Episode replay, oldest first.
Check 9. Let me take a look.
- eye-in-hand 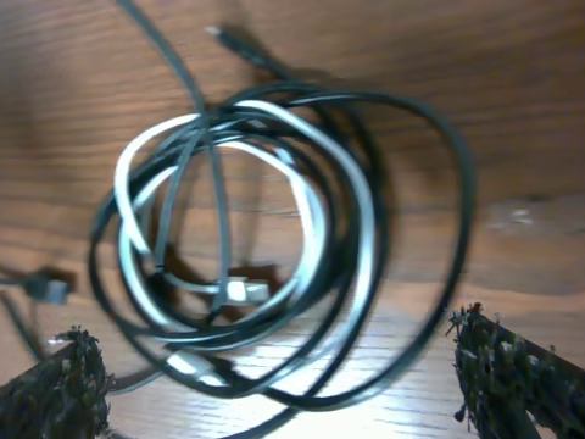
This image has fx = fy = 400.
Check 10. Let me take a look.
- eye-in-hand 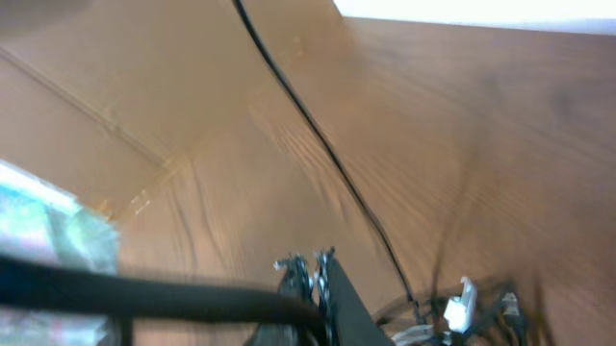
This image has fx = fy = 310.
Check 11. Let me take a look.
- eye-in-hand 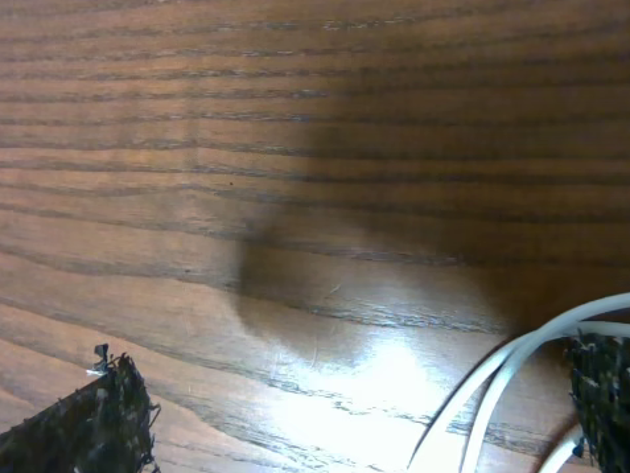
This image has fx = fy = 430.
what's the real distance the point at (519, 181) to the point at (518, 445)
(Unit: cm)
6.4 cm
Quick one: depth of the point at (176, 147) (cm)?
12.3 cm
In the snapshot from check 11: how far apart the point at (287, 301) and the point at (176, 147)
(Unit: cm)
5.3 cm
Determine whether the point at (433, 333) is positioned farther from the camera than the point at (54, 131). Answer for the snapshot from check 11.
no
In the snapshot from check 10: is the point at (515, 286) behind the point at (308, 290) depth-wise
yes
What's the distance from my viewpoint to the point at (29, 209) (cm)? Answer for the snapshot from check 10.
74.7 cm
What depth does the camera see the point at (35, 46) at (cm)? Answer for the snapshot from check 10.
60.5 cm
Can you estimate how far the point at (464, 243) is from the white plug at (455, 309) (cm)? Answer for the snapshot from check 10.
6.1 cm
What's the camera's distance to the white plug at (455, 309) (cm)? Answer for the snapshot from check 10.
25.6 cm
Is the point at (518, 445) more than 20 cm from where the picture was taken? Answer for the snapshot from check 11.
no
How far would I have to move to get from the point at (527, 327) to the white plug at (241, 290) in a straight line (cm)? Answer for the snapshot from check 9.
12.0 cm
